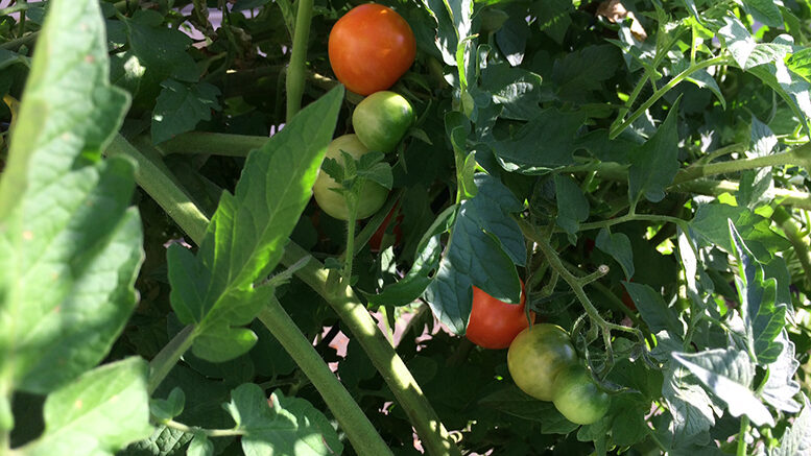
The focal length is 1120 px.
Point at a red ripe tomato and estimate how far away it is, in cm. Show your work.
Position in the image: (496, 320)
Opposite edges: (464, 333), (533, 312)
Size in the image = sqrt((533 - 464)^2 + (333 - 312)^2) = 72 px
True size: about 4.7 cm
Distance from the camera = focal length * true size / size in the image = 1120 * 4.7 / 72 = 73.1 cm
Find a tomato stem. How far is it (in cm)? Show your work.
Position in the image: (577, 289)
Opposite edges: (520, 219), (643, 345)
Size in the image = sqrt((643 - 520)^2 + (345 - 219)^2) = 176 px
True size: about 10.9 cm
Distance from the camera = focal length * true size / size in the image = 1120 * 10.9 / 176 = 69.4 cm
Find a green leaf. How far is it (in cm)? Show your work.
Position in the image: (251, 234)
Opposite edges: (192, 349), (336, 88)
Size in the image = sqrt((336 - 192)^2 + (349 - 88)^2) = 298 px
True size: about 13.7 cm
Distance from the camera = focal length * true size / size in the image = 1120 * 13.7 / 298 = 51.5 cm
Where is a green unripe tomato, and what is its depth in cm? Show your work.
Position in the image: (337, 199)
Opposite edges: (338, 137), (358, 219)
Size in the image = sqrt((358 - 338)^2 + (219 - 137)^2) = 84 px
True size: about 5.1 cm
Distance from the camera = focal length * true size / size in the image = 1120 * 5.1 / 84 = 68.0 cm
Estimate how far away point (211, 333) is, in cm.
52.0
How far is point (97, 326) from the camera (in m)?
0.447
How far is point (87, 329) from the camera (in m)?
0.446
